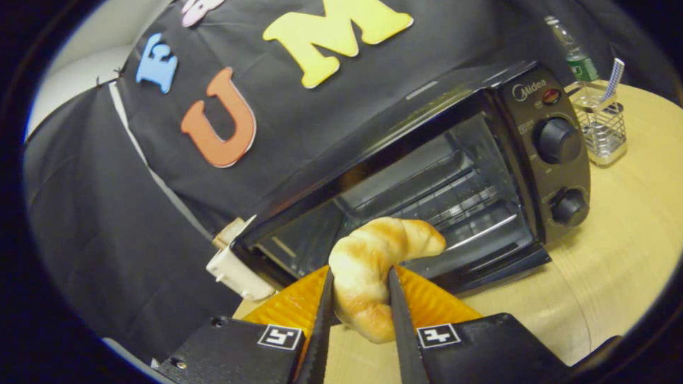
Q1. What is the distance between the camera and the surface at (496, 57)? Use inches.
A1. 14.4

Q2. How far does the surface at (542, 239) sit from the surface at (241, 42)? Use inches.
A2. 33.3

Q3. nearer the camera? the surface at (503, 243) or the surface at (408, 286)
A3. surface at (408, 286)

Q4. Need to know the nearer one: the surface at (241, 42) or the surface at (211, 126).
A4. surface at (241, 42)

